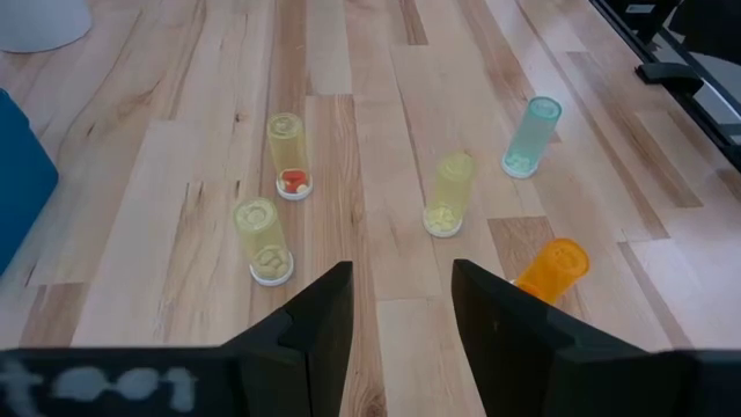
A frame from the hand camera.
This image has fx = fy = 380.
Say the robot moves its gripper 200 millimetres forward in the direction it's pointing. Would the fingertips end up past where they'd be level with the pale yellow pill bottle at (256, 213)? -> Yes
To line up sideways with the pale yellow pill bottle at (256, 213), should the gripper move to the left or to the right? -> Left
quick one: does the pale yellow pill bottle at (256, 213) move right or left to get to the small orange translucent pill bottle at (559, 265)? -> Right
